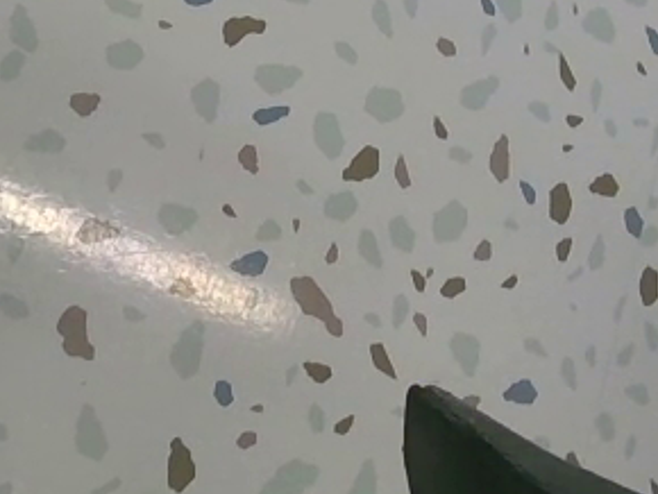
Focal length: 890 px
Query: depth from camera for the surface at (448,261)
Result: 38.6 centimeters
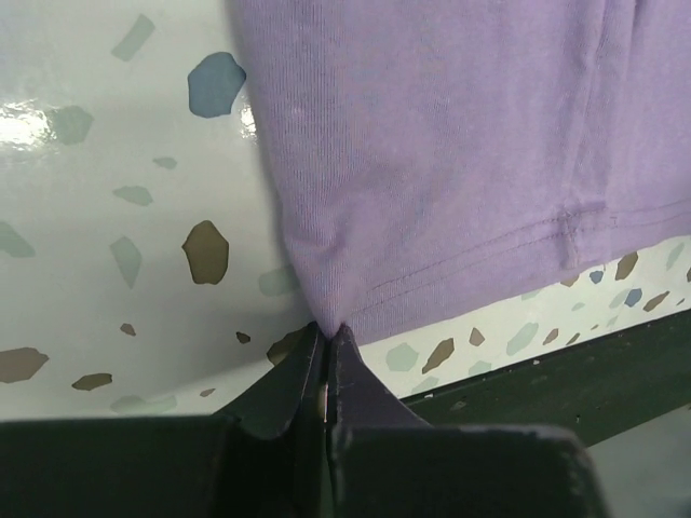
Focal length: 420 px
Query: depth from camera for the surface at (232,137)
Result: 10.5 centimeters
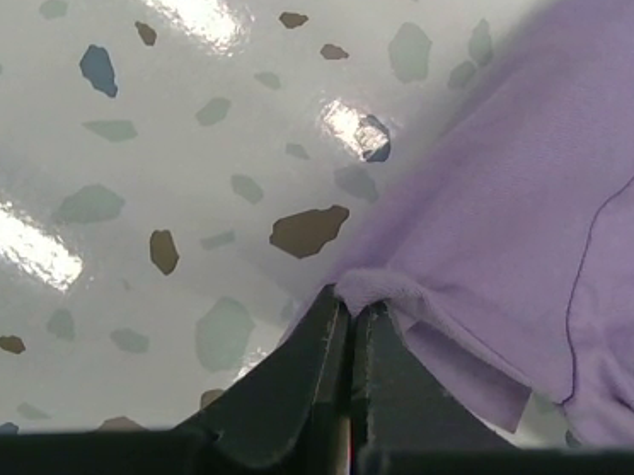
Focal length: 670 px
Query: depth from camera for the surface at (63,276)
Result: 20.9 centimeters
